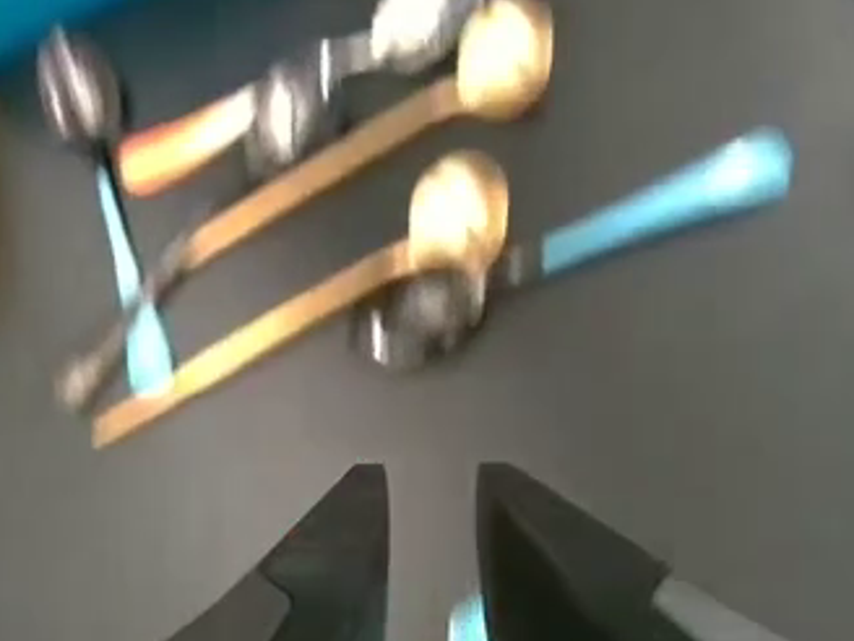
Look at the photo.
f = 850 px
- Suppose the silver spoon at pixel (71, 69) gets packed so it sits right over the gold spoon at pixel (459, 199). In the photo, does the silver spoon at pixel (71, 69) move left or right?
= right
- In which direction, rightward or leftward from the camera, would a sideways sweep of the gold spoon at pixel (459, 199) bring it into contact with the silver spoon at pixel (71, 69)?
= leftward
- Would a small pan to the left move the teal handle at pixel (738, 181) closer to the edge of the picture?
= yes
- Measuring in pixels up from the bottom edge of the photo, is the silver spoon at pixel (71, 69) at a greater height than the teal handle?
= yes
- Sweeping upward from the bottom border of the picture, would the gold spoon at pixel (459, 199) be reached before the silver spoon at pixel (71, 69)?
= yes
